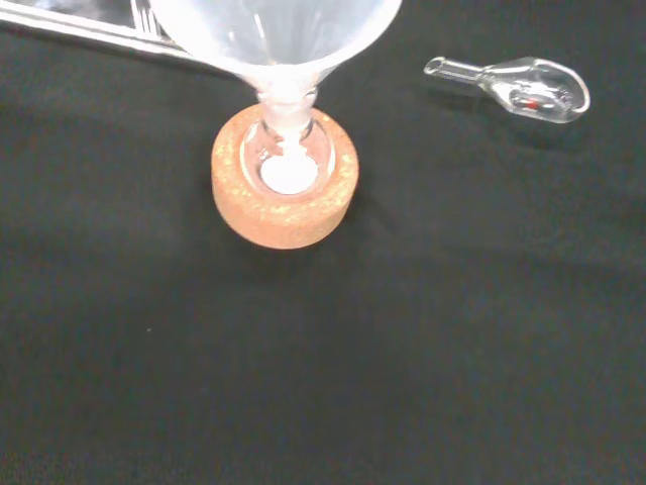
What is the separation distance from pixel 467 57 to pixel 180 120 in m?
0.20

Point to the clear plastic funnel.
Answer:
[273,40]

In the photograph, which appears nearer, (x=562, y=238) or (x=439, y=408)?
(x=439, y=408)

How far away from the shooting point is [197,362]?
0.31 meters

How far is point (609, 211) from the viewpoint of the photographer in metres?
0.39

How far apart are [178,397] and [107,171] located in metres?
0.13

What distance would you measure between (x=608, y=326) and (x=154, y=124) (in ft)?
0.94

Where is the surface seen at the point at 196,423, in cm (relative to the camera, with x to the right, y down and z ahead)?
(-6.2, 8.7, 29.8)

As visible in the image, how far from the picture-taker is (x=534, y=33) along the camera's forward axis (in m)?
0.44

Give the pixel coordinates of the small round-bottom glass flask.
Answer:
[288,162]

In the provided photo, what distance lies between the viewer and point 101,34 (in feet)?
1.24

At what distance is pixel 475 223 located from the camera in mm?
368

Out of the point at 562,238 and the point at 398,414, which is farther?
the point at 562,238

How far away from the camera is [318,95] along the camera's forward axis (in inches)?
15.28

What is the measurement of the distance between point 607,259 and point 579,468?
125 millimetres

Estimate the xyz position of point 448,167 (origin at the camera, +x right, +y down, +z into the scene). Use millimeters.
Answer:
(76, -47, 381)

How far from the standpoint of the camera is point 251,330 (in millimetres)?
321

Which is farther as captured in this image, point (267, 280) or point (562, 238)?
point (562, 238)

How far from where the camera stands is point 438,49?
0.42 metres
